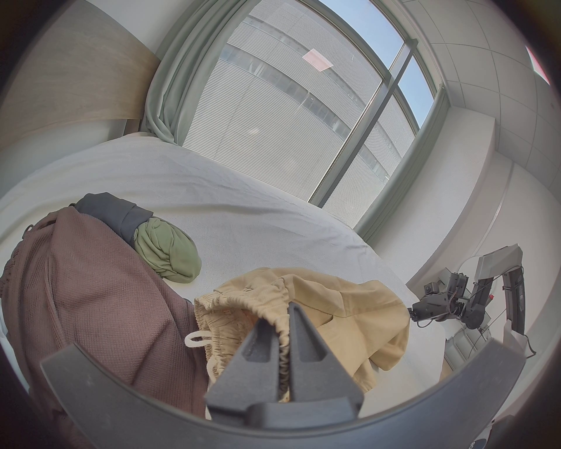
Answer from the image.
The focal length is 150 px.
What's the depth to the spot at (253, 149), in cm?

Roughly 112.9 centimeters.

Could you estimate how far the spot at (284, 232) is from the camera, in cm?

Roughly 55.6 centimeters.

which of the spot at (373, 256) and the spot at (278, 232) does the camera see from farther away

The spot at (373, 256).

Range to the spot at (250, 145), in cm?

Roughly 110.6 centimeters.

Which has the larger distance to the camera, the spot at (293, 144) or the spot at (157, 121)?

The spot at (293, 144).

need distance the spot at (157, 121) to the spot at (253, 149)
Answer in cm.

Roughly 71.9 centimeters.

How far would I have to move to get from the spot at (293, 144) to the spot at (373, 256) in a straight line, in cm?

Roughly 111.4 centimeters.

